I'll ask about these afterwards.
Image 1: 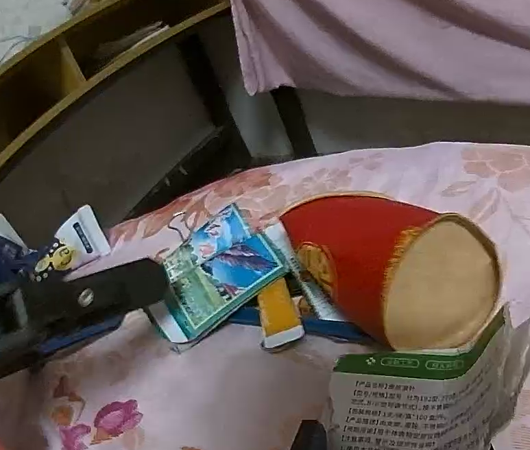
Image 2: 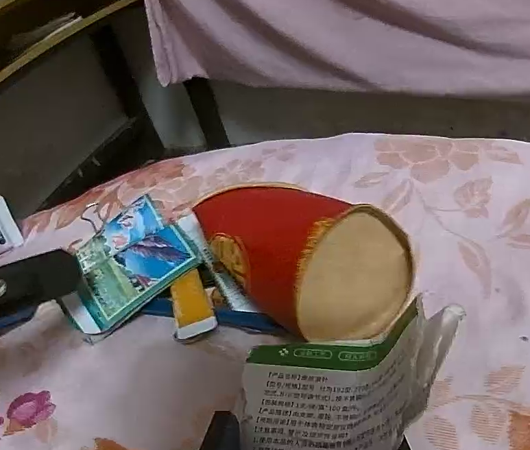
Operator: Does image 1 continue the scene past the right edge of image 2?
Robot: no
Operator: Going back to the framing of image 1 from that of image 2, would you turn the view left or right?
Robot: left
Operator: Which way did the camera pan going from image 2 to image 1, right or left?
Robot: left
